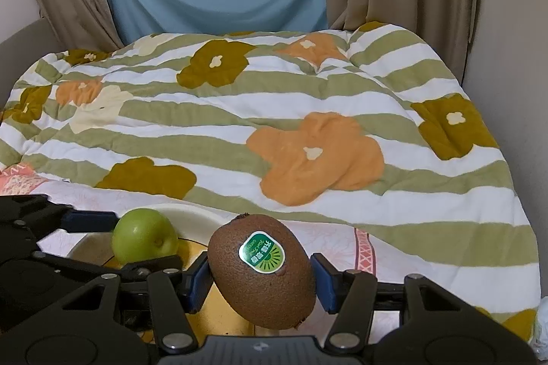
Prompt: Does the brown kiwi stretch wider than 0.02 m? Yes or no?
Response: Yes.

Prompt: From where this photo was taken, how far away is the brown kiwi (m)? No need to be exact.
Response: Around 0.11 m.

